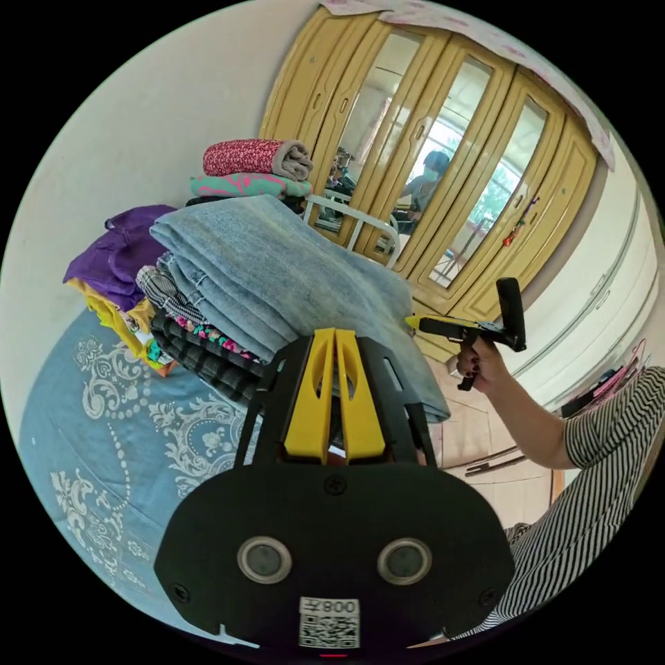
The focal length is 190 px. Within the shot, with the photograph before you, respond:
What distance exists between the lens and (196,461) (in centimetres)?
27.8

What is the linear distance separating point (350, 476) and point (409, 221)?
1229 mm

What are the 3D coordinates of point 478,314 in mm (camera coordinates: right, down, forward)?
(1053, -179, 1213)

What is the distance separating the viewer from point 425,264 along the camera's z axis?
1065mm

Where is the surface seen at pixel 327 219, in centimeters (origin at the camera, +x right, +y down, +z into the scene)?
(-5.2, -70.8, 102.8)

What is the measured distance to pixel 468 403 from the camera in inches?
58.37

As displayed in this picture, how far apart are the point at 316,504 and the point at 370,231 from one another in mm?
1164

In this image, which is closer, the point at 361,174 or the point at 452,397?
the point at 361,174

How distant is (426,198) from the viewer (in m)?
0.837

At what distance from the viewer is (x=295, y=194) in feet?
1.998

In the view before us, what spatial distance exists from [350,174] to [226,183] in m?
0.744

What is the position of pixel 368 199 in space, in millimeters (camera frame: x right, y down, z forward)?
(175, -747, 879)

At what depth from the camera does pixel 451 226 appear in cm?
86.5

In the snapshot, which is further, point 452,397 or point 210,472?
point 452,397

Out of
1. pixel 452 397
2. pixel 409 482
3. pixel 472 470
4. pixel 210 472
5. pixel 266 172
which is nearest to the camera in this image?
pixel 409 482

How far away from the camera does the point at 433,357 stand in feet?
5.313

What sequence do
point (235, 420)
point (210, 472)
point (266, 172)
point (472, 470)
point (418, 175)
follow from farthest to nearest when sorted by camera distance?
point (472, 470), point (418, 175), point (266, 172), point (235, 420), point (210, 472)

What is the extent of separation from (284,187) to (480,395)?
88.26 inches

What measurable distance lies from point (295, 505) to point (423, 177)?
4.071 ft

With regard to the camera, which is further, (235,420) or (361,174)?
(361,174)

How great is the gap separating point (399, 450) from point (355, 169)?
125.8 centimetres

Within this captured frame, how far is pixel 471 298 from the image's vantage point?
113.8cm

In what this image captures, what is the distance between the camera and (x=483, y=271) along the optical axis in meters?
0.979
